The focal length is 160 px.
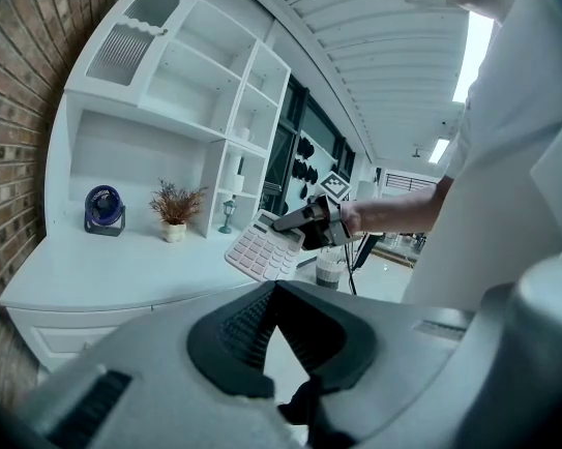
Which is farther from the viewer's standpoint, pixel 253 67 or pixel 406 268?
pixel 406 268

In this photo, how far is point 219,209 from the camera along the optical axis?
1.08 m

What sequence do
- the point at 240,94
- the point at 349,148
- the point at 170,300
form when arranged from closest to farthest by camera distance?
the point at 170,300 → the point at 240,94 → the point at 349,148

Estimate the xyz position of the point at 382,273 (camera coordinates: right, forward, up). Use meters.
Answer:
(2.091, 2.928, -1.046)

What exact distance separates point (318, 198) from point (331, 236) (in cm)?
8.6

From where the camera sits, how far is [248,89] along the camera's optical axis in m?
0.65

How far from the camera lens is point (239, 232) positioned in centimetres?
95.1

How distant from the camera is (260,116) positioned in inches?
34.94

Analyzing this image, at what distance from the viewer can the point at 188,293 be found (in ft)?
1.21

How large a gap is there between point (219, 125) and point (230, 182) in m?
0.31

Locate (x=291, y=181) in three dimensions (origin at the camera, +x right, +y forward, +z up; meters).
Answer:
(0.154, 2.184, 0.616)

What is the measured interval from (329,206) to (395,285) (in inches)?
126.41

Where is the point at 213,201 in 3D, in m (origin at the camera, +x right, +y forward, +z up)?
(-0.326, 0.710, 0.110)

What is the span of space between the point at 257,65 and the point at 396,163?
4783 millimetres

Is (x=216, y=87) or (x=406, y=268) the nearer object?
(x=216, y=87)

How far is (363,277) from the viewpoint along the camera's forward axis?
8.439 feet

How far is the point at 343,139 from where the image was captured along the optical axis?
9.932 feet

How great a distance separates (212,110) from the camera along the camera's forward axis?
2.418ft

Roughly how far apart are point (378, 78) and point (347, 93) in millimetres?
569

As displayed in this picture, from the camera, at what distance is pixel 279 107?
80.4 cm

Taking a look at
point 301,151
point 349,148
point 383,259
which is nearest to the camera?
point 301,151

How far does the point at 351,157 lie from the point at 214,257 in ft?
13.51

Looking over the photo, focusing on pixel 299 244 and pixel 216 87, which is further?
pixel 216 87
